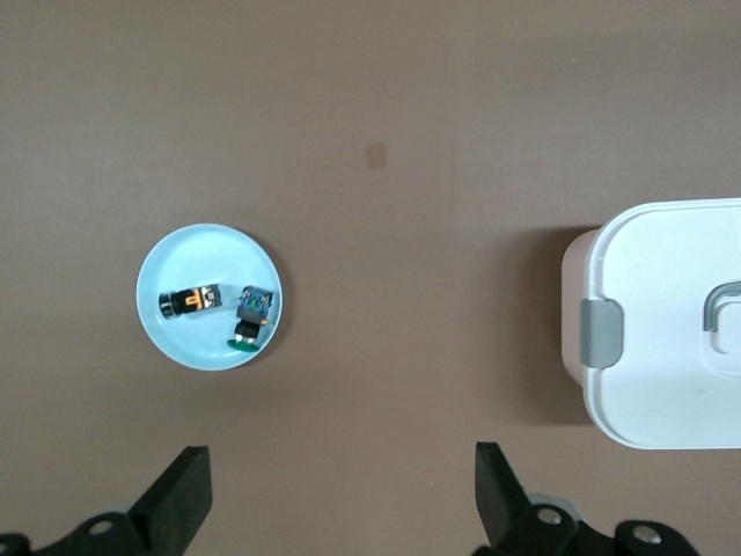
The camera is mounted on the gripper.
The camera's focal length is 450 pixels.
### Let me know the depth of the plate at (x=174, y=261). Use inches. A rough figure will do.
23 inches

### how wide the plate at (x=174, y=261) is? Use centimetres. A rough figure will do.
19 centimetres

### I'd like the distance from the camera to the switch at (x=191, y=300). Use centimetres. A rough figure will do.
55 centimetres

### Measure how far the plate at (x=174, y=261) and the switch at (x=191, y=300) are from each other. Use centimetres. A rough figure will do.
6 centimetres

